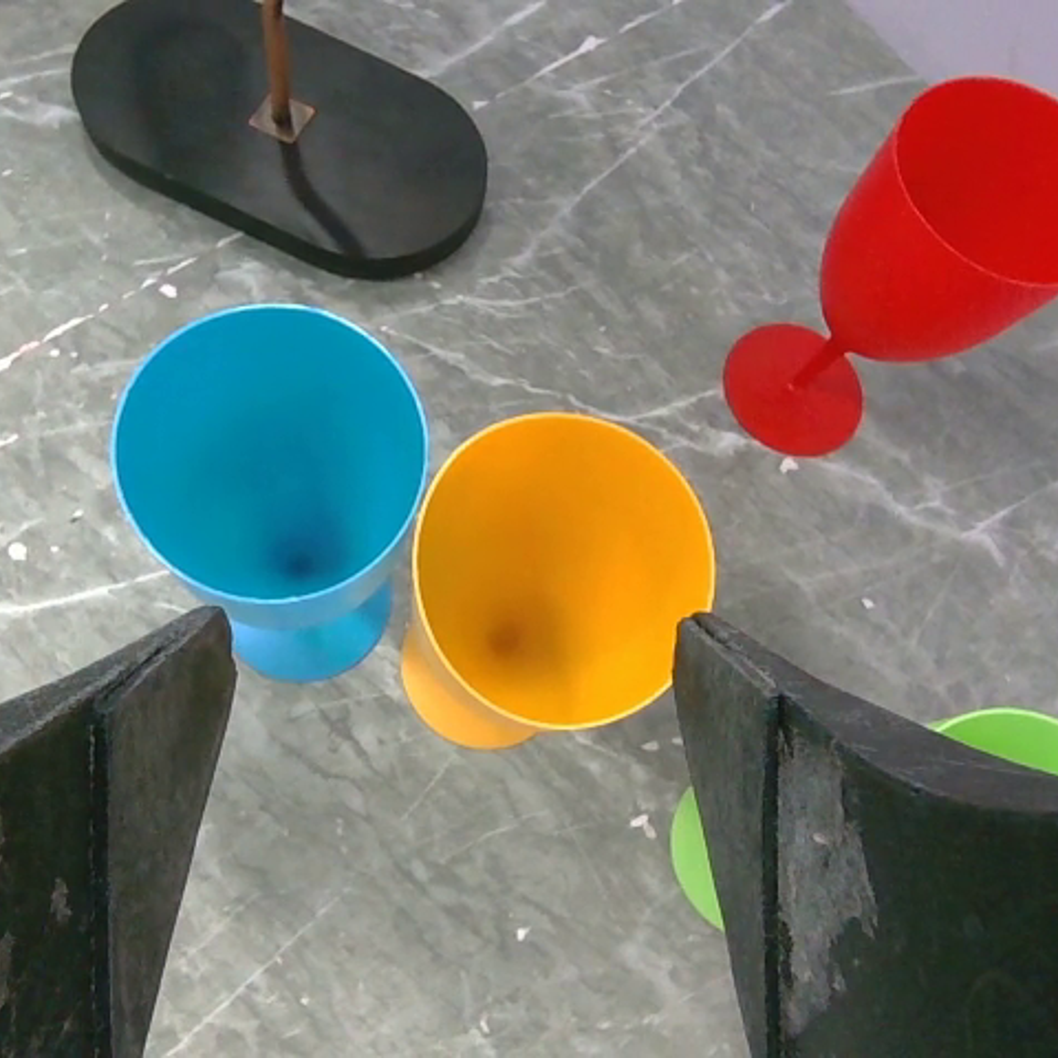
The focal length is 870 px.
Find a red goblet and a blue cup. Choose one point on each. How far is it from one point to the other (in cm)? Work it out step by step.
Red goblet: at (986, 208), depth ~ 33.3 cm
Blue cup: at (272, 446), depth ~ 29.3 cm
Difference across the image ~ 28.3 cm
Depth difference = 33.3 - 29.3 = 4.0 cm
Straight-line distance = sqrt(difference across the image**2 + depth difference**2) = sqrt(28.3**2 + 4.0**2) = 28.6 cm
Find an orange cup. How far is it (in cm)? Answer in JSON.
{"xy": [565, 549], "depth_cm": 29.9}
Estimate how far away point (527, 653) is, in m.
0.33
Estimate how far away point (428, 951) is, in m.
0.34
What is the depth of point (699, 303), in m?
0.45
